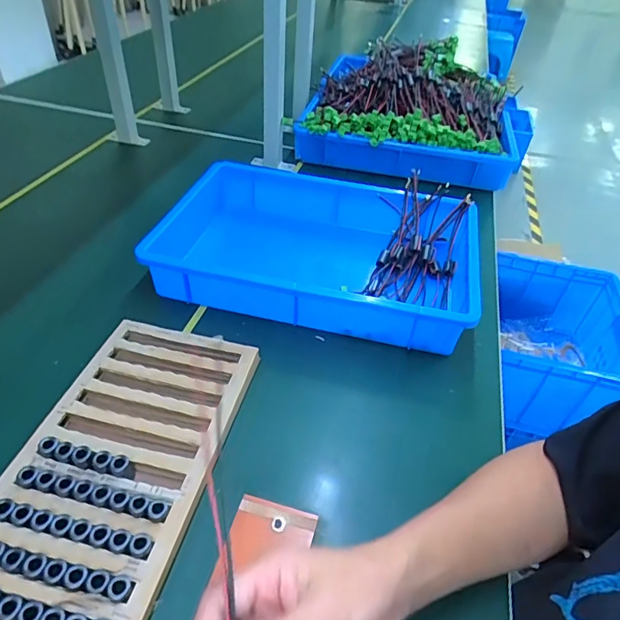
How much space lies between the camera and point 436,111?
0.881m

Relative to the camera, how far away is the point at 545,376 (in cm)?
101.2

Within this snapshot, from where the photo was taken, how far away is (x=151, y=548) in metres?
0.389

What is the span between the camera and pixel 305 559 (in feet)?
0.998

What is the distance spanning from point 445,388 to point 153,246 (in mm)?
397

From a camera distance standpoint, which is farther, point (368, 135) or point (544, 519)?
point (368, 135)

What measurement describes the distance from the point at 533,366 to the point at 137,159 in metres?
0.919

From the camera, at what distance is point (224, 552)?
0.293 m

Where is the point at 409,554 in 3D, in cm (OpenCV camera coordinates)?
(6.9, 16.8, 32.5)

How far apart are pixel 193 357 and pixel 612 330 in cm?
107.0

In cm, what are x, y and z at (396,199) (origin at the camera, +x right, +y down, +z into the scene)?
(13.4, -17.2, 73.8)

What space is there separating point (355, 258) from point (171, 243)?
11.46 inches

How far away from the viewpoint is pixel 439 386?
573 millimetres

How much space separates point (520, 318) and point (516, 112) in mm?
1629

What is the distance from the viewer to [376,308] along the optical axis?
556 mm

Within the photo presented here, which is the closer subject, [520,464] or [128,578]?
[128,578]

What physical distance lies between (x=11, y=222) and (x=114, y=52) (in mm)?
339

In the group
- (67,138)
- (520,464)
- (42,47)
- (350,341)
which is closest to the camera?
(520,464)

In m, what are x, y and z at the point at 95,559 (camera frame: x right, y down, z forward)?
(-0.171, 0.199, 0.378)

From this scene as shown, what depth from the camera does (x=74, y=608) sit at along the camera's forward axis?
0.351 m

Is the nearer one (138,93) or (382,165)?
(382,165)

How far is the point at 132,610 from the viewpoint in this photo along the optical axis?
1.176 ft

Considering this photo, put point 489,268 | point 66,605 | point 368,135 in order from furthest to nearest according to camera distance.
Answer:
point 368,135, point 489,268, point 66,605
